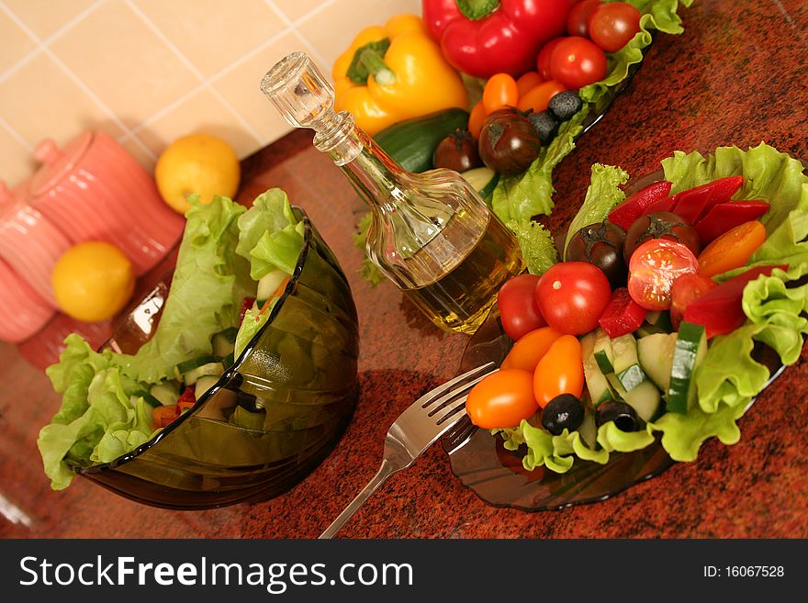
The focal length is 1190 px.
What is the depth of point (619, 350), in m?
0.616
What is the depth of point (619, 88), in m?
0.814
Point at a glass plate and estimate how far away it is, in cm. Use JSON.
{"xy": [541, 481], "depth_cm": 61.9}
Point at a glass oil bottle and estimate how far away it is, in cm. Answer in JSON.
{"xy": [407, 209], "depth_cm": 70.9}
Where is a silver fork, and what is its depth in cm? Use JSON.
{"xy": [417, 434], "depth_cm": 67.5}
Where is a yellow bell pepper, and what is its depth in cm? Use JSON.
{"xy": [395, 75], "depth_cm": 97.3}
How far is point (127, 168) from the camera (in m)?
1.108
